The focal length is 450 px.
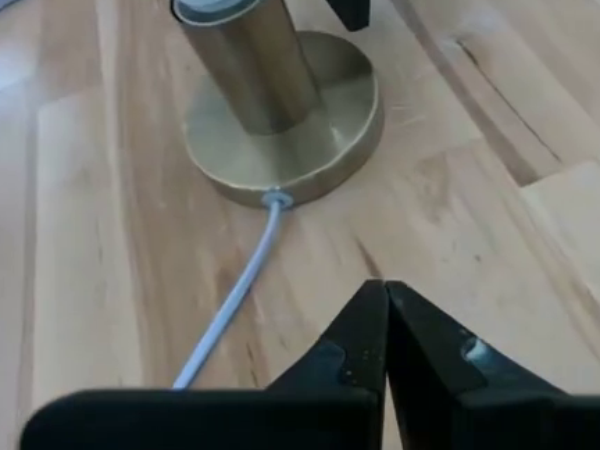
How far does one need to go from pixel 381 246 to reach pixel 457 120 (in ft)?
0.231

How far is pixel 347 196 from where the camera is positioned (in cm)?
19.0

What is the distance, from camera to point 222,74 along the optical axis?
0.179 meters

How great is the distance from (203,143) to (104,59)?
12.9cm

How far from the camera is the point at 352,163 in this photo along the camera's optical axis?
0.633ft

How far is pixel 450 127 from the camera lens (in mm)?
193

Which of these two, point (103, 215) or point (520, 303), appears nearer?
point (520, 303)

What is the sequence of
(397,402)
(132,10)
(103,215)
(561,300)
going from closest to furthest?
(397,402) → (561,300) → (103,215) → (132,10)

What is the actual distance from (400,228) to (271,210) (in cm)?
5.7

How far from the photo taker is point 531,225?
0.514 ft

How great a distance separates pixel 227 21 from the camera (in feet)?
0.519

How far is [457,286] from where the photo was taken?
155mm

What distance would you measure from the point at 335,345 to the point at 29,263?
21.2 centimetres

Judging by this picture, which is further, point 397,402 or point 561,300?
point 561,300

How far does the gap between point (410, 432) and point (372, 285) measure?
1.28 inches

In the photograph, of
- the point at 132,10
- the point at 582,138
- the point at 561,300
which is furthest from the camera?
the point at 132,10

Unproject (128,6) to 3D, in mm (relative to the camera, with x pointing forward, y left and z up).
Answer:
(319, 117, 151)

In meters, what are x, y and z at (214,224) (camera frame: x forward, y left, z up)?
(0.209, 0.038, 0.000)

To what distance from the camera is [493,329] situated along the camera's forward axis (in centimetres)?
14.4

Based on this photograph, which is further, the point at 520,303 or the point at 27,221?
the point at 27,221

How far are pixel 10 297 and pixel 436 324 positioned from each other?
0.718ft

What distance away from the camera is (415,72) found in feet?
0.705

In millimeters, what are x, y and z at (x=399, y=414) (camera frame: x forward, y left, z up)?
(87, -20, -37)
